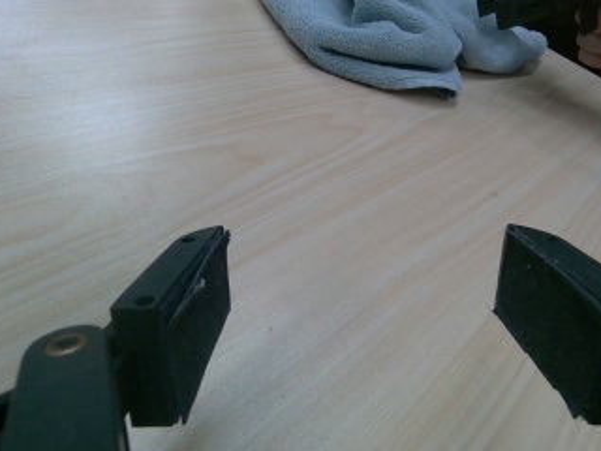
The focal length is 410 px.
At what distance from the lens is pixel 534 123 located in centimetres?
34.5

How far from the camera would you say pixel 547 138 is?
33.0cm

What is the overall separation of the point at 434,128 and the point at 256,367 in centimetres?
22.2

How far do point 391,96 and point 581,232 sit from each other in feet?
0.530

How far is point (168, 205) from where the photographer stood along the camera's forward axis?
18.4 cm

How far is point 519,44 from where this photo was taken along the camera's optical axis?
400 mm

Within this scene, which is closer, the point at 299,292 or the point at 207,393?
the point at 207,393

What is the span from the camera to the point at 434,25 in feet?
1.023

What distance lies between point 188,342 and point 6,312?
97mm

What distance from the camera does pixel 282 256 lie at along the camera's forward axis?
18.1 centimetres

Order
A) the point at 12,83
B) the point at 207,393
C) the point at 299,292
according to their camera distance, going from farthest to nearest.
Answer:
the point at 12,83 → the point at 299,292 → the point at 207,393

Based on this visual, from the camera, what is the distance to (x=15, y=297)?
14.3cm

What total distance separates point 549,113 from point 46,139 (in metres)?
0.397

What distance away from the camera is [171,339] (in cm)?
7.0

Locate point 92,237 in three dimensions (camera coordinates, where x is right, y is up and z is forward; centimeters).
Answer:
(-8.1, -0.5, 16.4)

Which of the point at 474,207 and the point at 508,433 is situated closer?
the point at 508,433

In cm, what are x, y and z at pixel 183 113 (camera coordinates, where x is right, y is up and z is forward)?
(-6.4, 6.2, 23.0)
